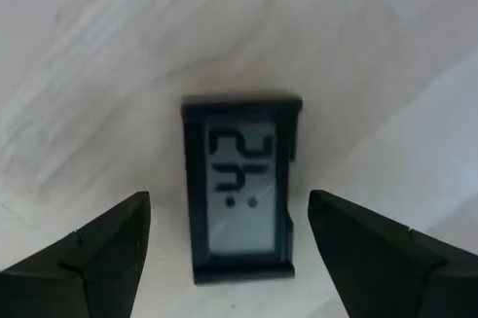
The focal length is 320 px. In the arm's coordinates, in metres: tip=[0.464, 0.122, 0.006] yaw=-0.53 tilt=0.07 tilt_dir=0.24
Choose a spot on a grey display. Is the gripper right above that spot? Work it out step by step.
Grey display: at (241, 187)
Where the gripper would land: (228, 200)
Gap right in the image ≈ 0.004 m
Gap up in the image ≈ 0.008 m
Image right, in the arm's axes = (cos(yaw), sin(yaw)) = (cos(-0.53), sin(-0.53)) = (0.863, -0.506)
Image up, in the arm's axes = (-sin(yaw), cos(yaw)) = (0.506, 0.863)
Move = gap right × image right + gap up × image up = 0.004 × (0.863, -0.506) + 0.008 × (0.506, 0.863) = (0.008, 0.005) m
New position = tip + move = (0.464, 0.122) + (0.008, 0.005) = (0.472, 0.127) m
Distance to move = √(0.008² + 0.005²) = 0.009 m
Lined up (within 0.02 m)? 0.009 < 0.02, so yes
